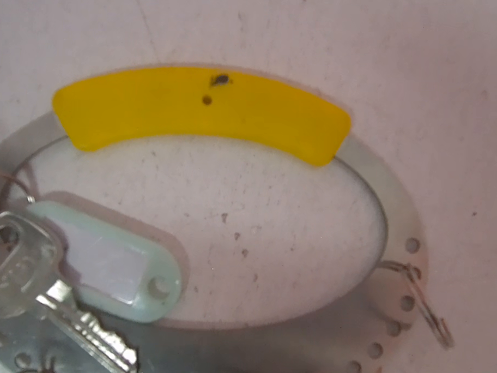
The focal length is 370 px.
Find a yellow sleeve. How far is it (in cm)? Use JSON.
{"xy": [202, 112], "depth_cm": 10.3}
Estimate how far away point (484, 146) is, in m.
0.11
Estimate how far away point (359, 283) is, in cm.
10.9
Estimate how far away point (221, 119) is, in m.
0.10
